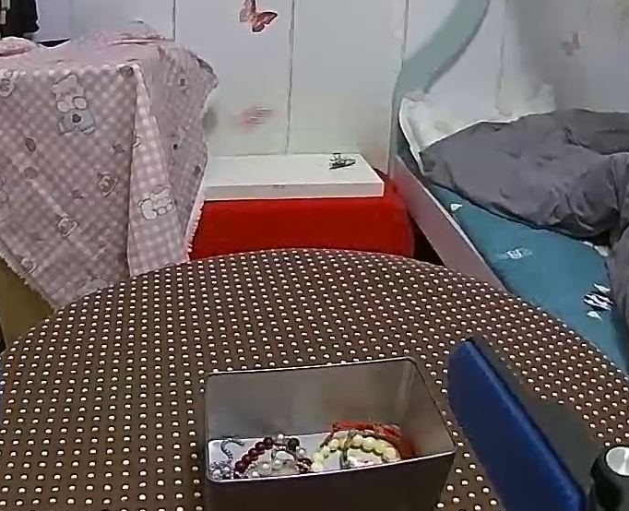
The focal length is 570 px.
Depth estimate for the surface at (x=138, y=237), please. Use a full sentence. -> The depth of the surface at (x=138, y=237) is 115.6 centimetres.
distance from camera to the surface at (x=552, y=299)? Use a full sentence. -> From where the picture was taken, the surface at (x=552, y=299) is about 111.1 centimetres away.
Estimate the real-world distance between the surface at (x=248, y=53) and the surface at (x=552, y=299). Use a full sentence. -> The distance from the surface at (x=248, y=53) to the surface at (x=552, y=299) is 123.6 centimetres.
